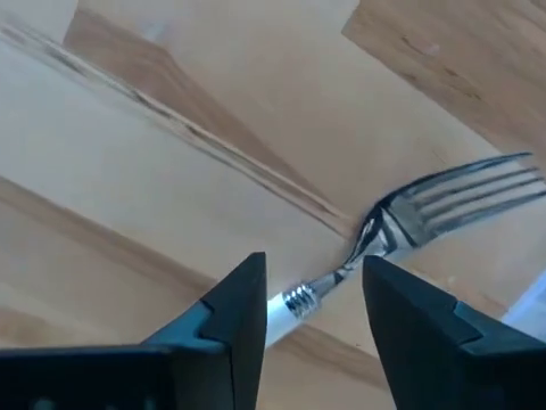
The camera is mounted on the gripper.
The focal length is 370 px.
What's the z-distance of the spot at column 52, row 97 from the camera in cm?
It's about 10.6 cm away.
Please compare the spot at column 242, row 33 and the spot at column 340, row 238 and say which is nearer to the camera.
The spot at column 242, row 33 is nearer.
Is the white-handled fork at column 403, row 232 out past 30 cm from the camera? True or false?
False.
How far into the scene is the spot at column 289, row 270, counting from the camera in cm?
I'd say 12.8 cm.
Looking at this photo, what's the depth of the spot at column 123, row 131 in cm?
Close to 11.0 cm.
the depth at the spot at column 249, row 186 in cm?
Roughly 11.7 cm from the viewpoint.
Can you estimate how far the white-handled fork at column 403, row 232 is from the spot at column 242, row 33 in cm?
I get 8.0 cm.
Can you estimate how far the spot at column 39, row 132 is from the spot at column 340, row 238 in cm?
Close to 9.7 cm.
